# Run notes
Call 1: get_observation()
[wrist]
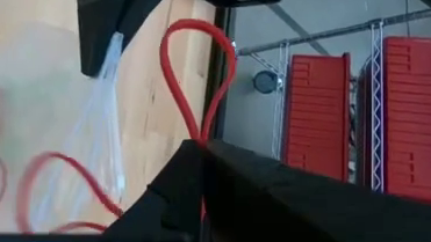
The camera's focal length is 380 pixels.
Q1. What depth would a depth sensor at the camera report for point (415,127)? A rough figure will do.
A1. 1.2 m

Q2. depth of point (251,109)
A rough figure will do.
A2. 2.0 m

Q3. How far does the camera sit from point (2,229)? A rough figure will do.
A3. 0.3 m

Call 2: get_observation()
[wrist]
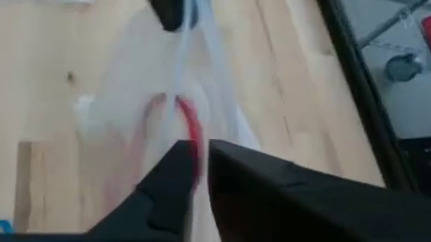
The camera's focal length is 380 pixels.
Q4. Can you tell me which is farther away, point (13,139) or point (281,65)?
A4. Point (281,65)

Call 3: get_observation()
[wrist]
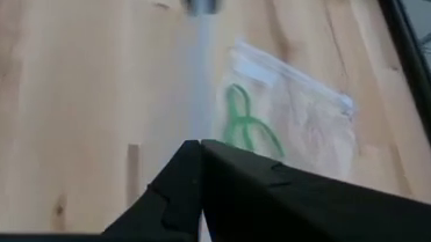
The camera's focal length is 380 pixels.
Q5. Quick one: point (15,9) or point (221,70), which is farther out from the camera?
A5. Point (221,70)

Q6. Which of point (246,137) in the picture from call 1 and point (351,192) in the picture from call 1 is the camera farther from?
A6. Point (246,137) in the picture from call 1

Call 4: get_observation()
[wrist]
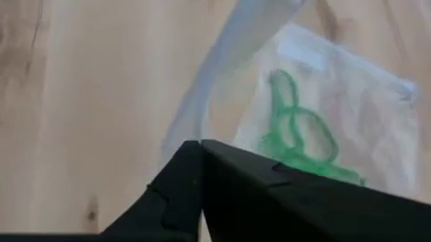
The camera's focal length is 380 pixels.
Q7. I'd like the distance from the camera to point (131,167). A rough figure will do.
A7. 0.3 m

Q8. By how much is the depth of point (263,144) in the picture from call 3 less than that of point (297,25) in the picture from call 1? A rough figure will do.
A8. 2.1 m

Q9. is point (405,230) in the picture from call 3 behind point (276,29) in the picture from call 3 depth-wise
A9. No

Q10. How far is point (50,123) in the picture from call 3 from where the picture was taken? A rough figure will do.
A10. 0.3 m

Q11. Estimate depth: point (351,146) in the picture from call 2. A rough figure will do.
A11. 0.4 m

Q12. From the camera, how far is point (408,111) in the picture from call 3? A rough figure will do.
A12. 0.5 m

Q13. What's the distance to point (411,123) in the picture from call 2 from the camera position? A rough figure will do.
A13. 1.7 m

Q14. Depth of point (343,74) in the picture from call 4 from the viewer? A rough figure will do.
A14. 0.4 m

